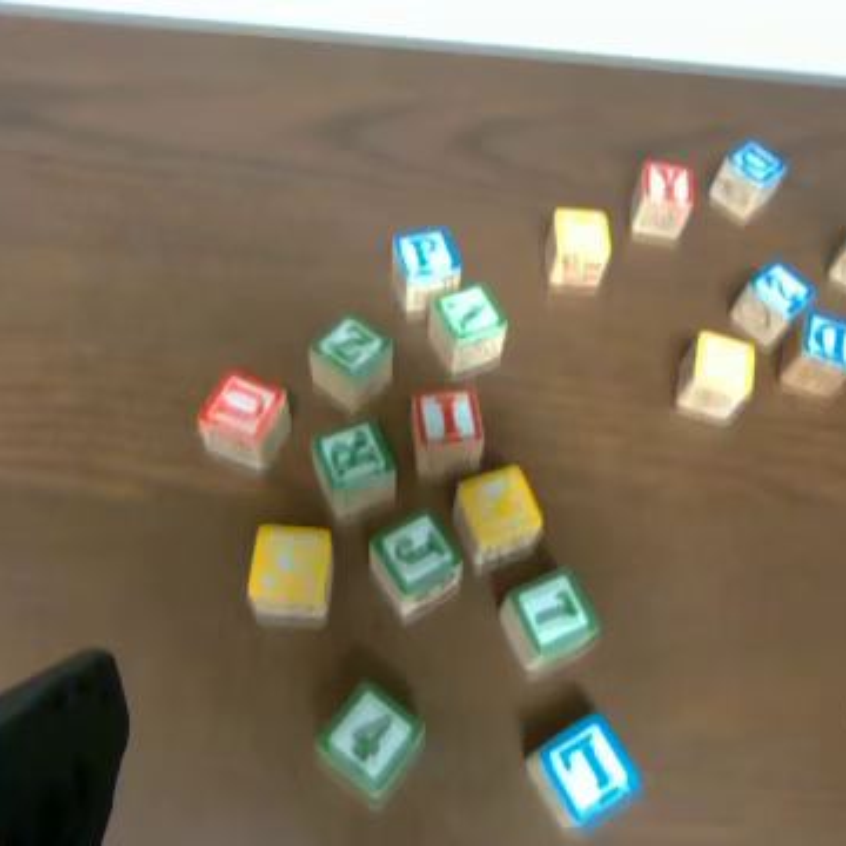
- If this photo were rotated 180 degrees, which would then sit nearer the bottom edge, the yellow block at column 290, row 553 or the cube at column 243, row 414?
- the cube
- If you scatter-plot the objects' pixel coordinates on matplotlib's default y-up axes without inverting them, which of the cube at column 243, row 414 or the yellow block at column 290, row 553 is plotted lower?
- the cube
